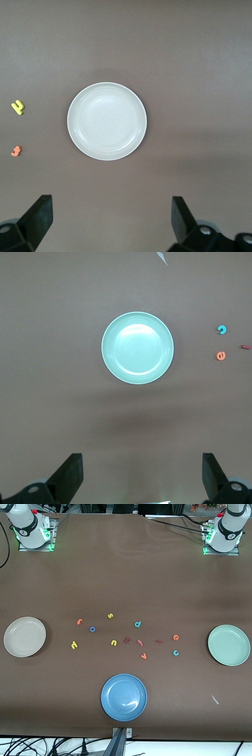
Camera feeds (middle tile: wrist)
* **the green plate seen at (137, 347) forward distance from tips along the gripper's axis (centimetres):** 42.7
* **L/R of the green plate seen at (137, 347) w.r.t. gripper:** left
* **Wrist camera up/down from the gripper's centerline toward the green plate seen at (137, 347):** up
